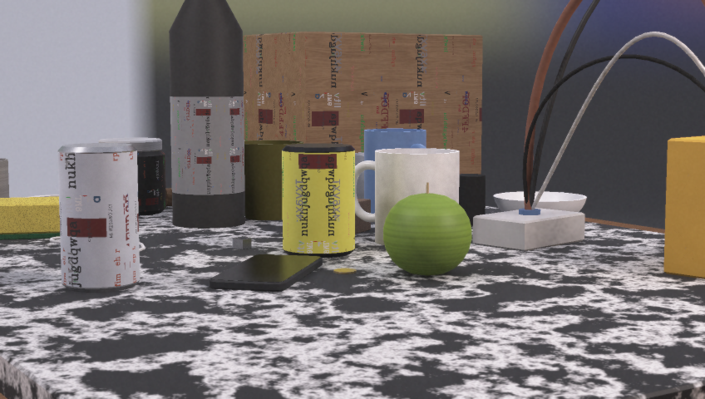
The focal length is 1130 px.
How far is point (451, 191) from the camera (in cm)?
119.5
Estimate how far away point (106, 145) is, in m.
0.951
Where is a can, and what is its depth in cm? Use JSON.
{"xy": [99, 217], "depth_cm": 93.6}
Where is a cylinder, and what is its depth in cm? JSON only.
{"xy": [472, 194], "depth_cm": 134.0}
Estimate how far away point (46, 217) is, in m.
1.250
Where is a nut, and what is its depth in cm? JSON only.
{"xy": [241, 243], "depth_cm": 117.5}
